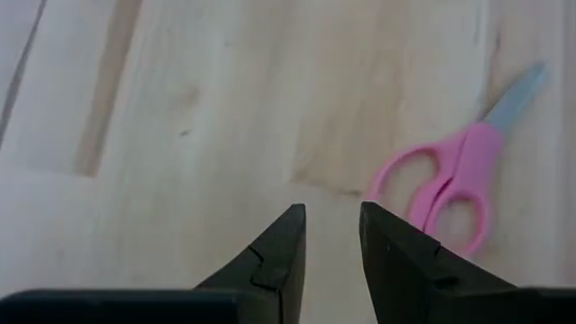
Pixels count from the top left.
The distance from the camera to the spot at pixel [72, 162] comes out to 15.4cm.
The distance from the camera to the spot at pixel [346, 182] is 15.9cm.
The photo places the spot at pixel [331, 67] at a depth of 16.7cm.
